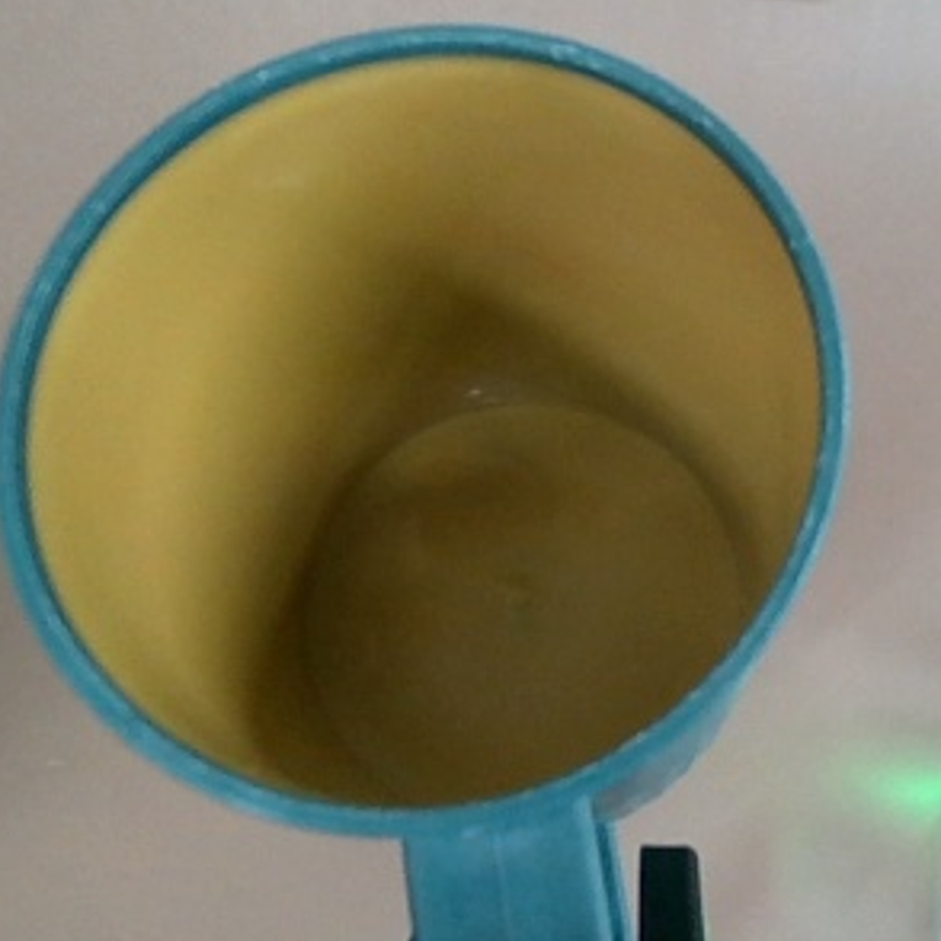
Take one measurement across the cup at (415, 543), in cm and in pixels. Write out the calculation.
Physical span ≈ 7.4 cm
Endpoints: (0, 396), (748, 662)
Span in the image = √((748 − 0)² + (662 − 396)²) = 794 px
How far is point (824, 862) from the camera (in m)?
0.906
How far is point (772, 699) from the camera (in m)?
0.809
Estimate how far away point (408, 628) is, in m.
0.204
